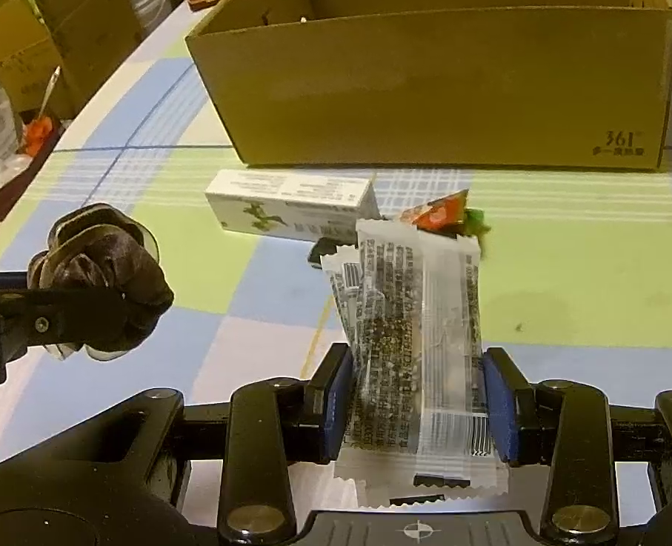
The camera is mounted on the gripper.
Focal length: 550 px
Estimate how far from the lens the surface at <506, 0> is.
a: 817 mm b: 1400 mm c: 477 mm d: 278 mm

c: 477 mm

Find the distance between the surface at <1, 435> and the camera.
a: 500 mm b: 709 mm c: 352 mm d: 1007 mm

c: 352 mm

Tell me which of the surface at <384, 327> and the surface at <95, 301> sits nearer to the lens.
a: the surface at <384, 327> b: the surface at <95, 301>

a: the surface at <384, 327>

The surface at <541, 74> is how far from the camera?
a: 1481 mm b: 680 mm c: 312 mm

c: 312 mm

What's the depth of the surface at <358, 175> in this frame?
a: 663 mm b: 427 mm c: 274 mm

b: 427 mm

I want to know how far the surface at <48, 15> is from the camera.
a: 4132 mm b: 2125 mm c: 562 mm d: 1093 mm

d: 1093 mm

